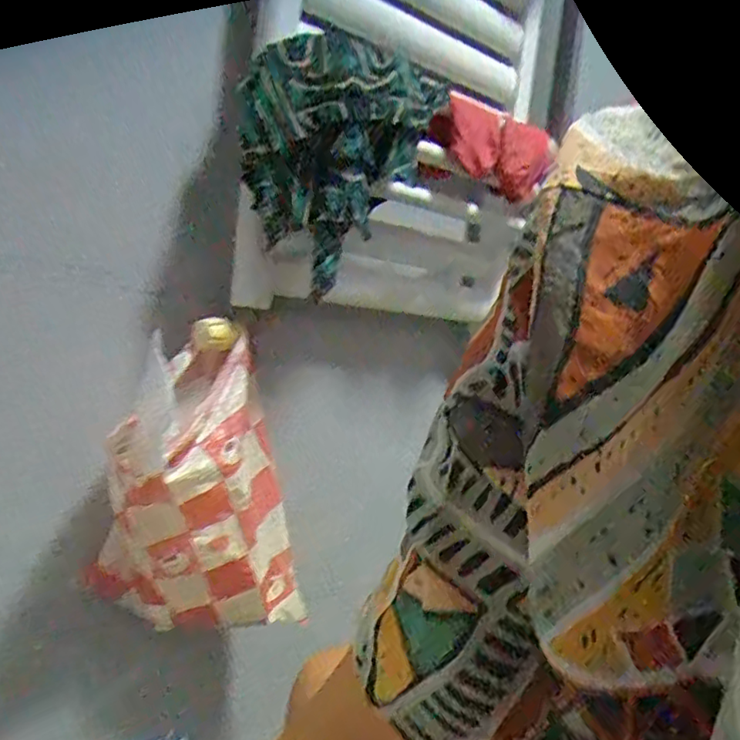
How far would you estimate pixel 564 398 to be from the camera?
204 millimetres

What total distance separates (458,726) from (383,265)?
2.103 ft

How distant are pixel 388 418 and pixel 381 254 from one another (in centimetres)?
27.7

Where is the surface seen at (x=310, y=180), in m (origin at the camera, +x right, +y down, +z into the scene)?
(-0.062, -0.198, 0.629)

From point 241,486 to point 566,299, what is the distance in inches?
19.64

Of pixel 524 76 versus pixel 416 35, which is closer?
pixel 416 35

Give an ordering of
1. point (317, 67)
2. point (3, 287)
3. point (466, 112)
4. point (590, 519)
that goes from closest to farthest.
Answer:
point (590, 519), point (3, 287), point (317, 67), point (466, 112)

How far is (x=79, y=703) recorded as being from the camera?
0.73 meters

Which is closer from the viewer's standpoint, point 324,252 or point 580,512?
point 580,512

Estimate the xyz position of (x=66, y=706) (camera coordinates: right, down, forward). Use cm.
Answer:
(-36.1, 40.0, 71.8)

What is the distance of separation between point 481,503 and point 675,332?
0.332 feet

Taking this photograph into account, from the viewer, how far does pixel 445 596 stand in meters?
0.24

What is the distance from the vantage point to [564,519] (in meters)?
0.20

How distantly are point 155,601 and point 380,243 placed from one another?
1.655 feet

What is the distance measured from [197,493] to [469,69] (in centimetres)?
68.7

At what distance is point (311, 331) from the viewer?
78.4 cm

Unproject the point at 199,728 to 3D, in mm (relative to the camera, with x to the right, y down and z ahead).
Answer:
(-225, 474, 796)

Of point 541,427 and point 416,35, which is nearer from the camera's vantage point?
point 541,427

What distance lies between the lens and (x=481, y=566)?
23.9 centimetres

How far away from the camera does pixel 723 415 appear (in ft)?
0.56

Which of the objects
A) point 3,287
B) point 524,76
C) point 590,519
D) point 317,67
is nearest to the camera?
point 590,519

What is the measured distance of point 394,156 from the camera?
647 millimetres

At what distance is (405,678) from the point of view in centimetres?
24.9
